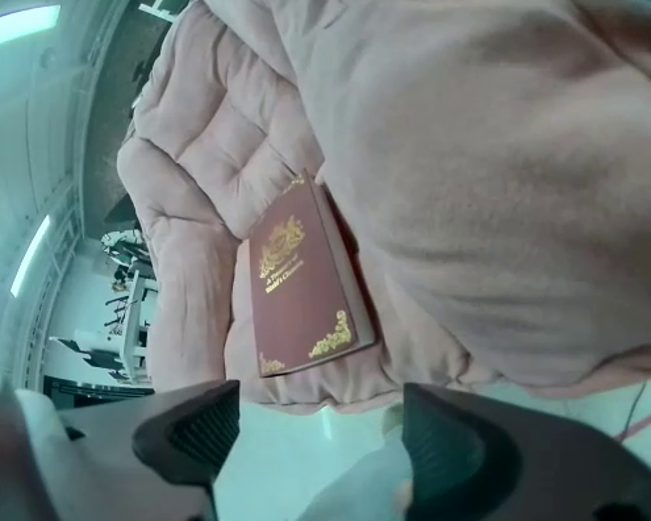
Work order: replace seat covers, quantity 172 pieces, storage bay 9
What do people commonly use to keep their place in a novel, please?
A bookmark
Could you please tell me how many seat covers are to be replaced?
172 pieces
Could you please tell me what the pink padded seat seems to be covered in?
It seems to be covered in soft fabric.
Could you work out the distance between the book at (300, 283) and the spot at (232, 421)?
around 0.165 m
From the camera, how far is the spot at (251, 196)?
around 0.426 m
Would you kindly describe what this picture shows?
A dark red book with gold decoration rests on a pink cushioned seat, seen between two dark gripper jaws in a brightly lit room.
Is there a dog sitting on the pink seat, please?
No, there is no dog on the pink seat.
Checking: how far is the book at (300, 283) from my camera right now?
around 0.225 m
